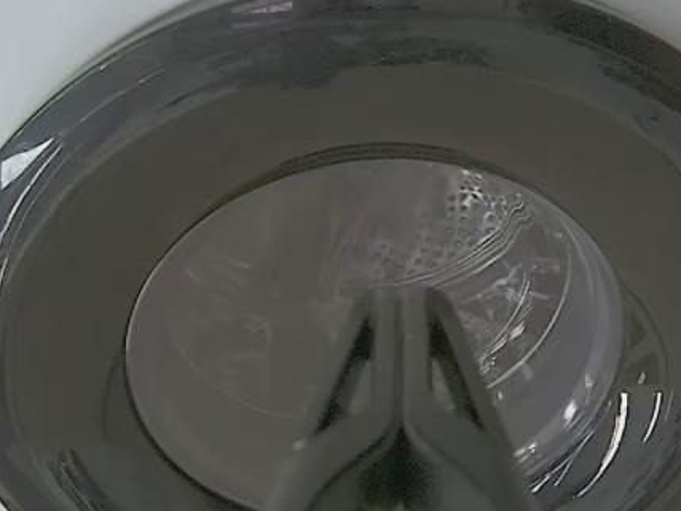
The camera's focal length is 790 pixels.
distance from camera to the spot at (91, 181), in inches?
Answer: 13.6 inches
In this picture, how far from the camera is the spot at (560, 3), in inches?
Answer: 11.0 inches
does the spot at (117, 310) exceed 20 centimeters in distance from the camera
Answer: yes
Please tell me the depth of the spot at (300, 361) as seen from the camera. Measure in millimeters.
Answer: 485 millimeters
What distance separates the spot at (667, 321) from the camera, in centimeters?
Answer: 38.7 centimeters
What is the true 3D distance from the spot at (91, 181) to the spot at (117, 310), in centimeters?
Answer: 8.2 centimeters
